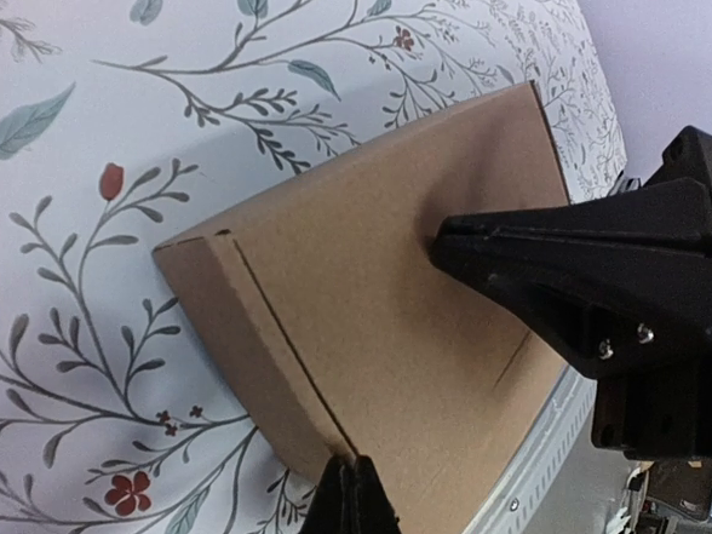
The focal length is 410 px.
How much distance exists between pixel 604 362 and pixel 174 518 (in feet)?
0.486

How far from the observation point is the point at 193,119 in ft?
0.405

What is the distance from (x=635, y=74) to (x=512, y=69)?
0.432 meters

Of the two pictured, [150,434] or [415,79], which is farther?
[415,79]

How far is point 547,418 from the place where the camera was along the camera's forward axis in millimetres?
284

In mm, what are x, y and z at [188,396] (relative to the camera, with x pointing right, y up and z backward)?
(-53, -41, -119)

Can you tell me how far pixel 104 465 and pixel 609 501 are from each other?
2.163ft

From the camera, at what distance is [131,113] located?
0.109 m

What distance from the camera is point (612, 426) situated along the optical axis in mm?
113

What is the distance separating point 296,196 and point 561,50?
0.436 meters

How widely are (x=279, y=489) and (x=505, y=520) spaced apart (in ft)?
0.647

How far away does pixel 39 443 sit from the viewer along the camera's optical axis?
8.6 cm

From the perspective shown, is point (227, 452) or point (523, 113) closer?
point (227, 452)

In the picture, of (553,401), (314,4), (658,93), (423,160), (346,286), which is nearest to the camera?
(346,286)

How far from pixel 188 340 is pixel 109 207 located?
0.047m

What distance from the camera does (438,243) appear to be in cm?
11.1

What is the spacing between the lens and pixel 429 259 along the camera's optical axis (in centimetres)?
11.7

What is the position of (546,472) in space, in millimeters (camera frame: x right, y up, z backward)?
(158, -170, -289)

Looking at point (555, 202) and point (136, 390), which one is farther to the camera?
point (555, 202)

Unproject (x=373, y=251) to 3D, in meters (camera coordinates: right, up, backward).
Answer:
(0.004, 0.004, -0.103)

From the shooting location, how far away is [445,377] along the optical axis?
120 millimetres

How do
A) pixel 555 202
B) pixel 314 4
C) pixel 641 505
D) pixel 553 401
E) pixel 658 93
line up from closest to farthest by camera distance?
1. pixel 314 4
2. pixel 555 202
3. pixel 553 401
4. pixel 658 93
5. pixel 641 505

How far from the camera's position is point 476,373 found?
13.2cm
